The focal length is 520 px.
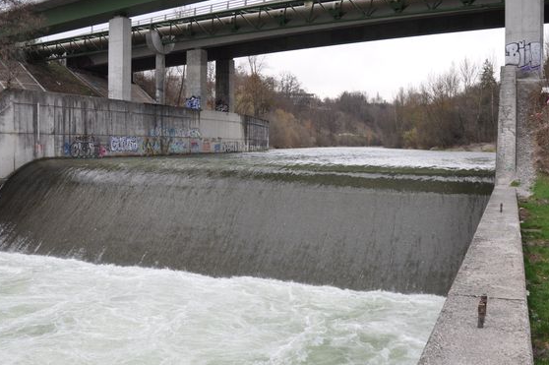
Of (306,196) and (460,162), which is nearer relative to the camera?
(306,196)

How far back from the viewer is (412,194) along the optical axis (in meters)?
12.9

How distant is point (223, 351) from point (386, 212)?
5.94 m

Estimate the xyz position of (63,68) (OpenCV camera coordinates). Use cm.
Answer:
(-2198, -1189, 5435)

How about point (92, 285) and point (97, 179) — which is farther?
point (97, 179)

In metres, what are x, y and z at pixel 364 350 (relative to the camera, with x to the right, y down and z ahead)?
(1.33, 2.49, 7.81)

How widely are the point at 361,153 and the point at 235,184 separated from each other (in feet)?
104

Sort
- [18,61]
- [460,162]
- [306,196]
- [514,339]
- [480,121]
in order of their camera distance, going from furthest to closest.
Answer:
[480,121] > [18,61] > [460,162] > [306,196] > [514,339]

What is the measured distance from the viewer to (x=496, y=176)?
48.3ft

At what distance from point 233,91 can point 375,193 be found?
34652 millimetres

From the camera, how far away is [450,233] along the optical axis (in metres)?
11.5

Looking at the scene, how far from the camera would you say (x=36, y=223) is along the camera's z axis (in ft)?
52.6

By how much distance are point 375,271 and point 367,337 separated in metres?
2.77

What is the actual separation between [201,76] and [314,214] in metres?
31.2

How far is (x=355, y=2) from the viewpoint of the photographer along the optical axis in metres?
32.4

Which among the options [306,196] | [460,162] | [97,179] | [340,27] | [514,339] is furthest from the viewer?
[340,27]

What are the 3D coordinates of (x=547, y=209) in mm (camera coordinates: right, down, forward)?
(5884, 571, 11365)

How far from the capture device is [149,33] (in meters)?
40.3

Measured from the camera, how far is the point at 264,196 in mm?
14238

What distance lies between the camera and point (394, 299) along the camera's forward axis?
32.7 feet

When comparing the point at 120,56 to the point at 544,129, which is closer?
the point at 544,129

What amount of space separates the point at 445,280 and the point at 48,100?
62.0 ft

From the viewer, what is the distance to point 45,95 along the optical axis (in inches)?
887
